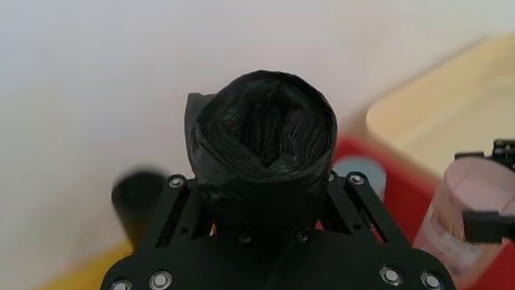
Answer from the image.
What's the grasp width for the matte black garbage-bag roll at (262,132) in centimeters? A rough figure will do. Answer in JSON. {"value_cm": 5}
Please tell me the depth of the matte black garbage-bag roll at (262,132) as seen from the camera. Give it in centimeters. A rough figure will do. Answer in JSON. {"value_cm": 14}
